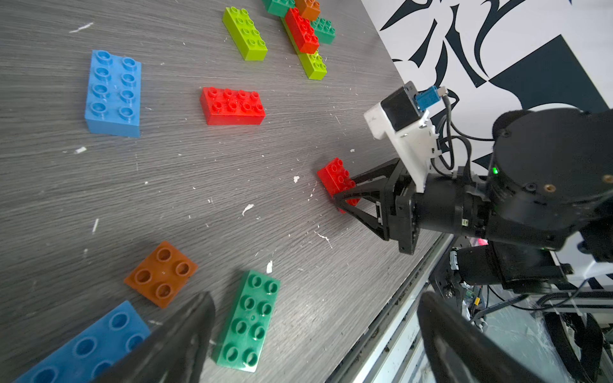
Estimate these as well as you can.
Sweeping across the image from its left edge, which of the blue brick at (86,344) or the green brick at (247,319) would the gripper draw level with first?
the blue brick
Using pixel coordinates with the origin at the top-left corner, does the blue brick at (86,344) have a smaller x value than the green brick at (247,319)?
yes
Suppose a robot drags the small orange brick at (161,274) a little to the left. Relative to the image, is that away from the centre or toward the centre?
away from the centre
